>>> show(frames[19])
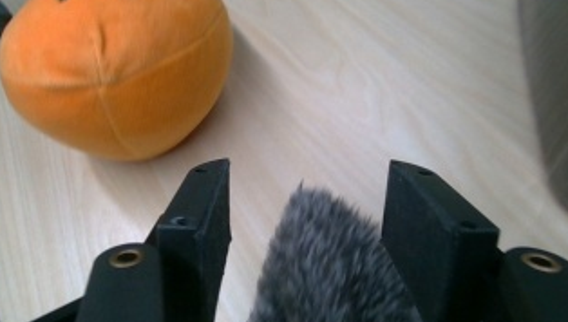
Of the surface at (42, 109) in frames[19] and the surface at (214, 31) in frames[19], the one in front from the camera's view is the surface at (42, 109) in frames[19].
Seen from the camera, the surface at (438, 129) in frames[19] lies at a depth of 9.2 inches.
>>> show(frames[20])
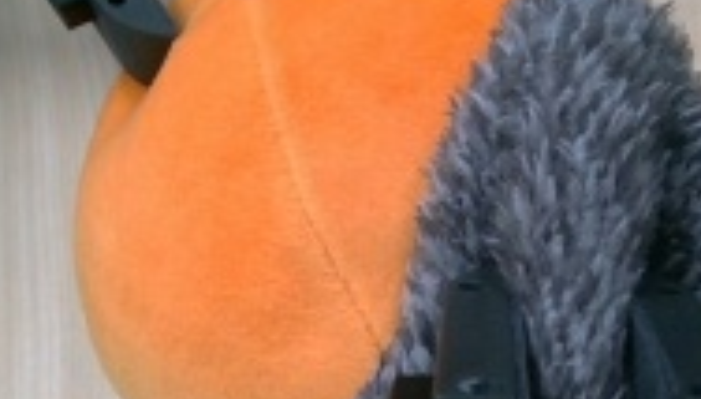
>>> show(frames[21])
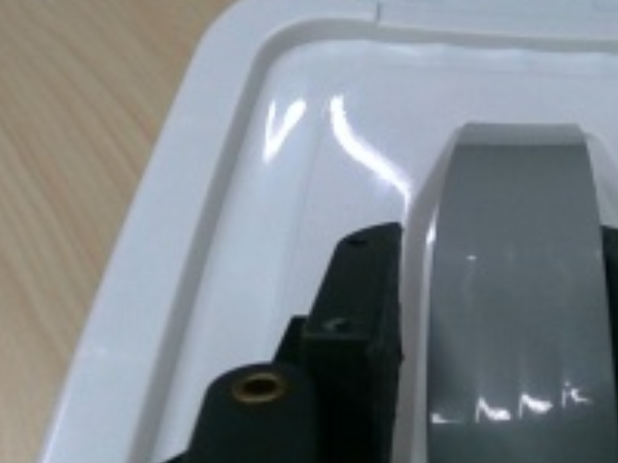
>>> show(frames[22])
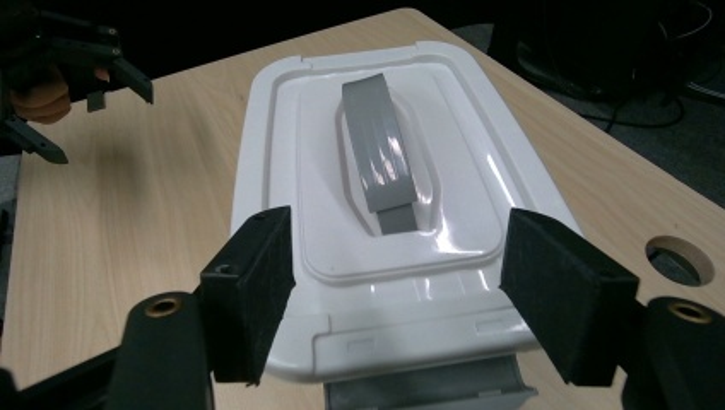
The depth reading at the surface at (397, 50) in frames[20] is 4.8 inches.
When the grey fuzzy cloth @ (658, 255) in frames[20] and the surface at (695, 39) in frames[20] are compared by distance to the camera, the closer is the grey fuzzy cloth @ (658, 255) in frames[20].
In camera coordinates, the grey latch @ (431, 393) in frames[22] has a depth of 6.2 inches.
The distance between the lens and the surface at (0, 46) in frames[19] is 7.2 inches.
